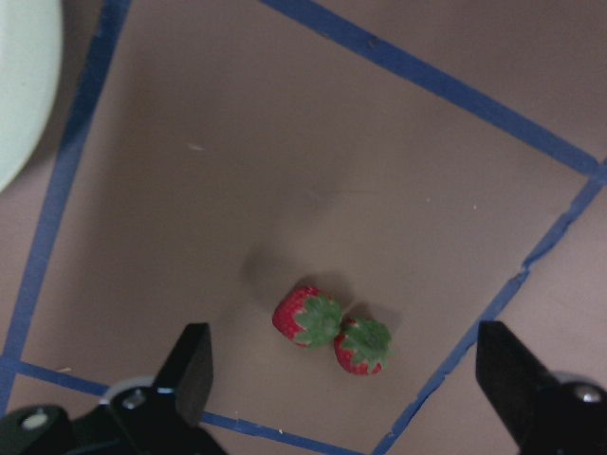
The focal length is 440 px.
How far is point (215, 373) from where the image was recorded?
0.864ft

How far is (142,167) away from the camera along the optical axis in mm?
206

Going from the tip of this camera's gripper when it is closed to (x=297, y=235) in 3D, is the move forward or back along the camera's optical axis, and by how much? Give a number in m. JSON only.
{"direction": "forward", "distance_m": 0.069}

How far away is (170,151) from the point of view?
0.20 m

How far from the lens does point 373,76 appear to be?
19.6cm

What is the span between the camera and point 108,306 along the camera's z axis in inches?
9.36

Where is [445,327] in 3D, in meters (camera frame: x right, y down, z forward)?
(0.079, 0.060, 0.261)

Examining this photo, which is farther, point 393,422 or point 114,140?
point 393,422

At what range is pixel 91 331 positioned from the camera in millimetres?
244

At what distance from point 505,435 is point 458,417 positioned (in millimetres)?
42

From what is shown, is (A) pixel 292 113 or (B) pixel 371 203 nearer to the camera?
(A) pixel 292 113

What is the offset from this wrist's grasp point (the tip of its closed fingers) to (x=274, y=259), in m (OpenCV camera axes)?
(-0.031, -0.021, 0.074)

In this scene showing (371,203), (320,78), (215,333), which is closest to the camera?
(320,78)

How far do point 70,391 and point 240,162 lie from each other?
17.6cm

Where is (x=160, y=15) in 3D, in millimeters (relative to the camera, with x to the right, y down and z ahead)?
(-61, -85, 179)

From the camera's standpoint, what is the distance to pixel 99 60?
0.604 ft

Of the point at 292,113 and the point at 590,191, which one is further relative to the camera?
the point at 590,191

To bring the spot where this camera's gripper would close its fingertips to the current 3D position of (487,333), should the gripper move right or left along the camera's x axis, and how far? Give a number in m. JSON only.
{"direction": "right", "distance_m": 0.043}

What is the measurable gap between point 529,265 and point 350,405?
0.455 feet

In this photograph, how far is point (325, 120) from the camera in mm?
203

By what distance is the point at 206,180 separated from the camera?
211 millimetres

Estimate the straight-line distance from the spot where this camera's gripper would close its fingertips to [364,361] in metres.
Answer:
0.08

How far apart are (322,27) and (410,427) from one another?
252 mm

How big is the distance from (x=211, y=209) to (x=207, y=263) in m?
0.03

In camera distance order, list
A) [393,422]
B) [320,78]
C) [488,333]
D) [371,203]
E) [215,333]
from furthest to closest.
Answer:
[393,422] > [215,333] > [371,203] > [320,78] > [488,333]

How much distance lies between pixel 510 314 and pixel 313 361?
120 mm

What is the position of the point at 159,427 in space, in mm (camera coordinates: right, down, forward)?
(-31, 41, 90)
